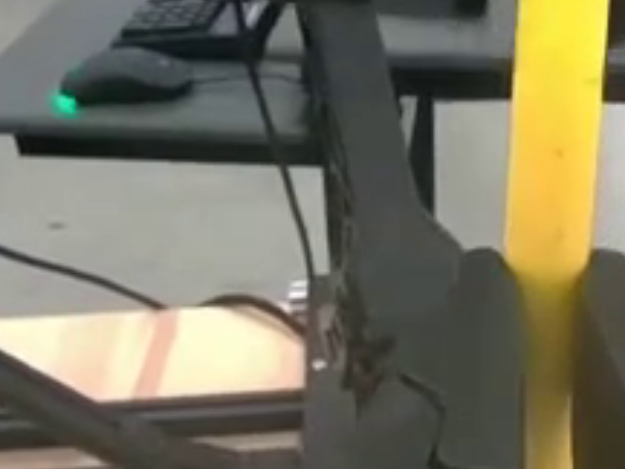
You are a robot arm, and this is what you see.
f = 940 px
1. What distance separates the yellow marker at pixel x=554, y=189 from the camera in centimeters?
About 9.2 cm.
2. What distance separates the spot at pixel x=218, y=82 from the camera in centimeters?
About 92.8 cm.
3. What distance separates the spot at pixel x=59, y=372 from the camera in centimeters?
About 71.9 cm.
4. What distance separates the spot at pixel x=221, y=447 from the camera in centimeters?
About 63.2 cm.
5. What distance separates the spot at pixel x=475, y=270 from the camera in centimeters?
About 9.9 cm.
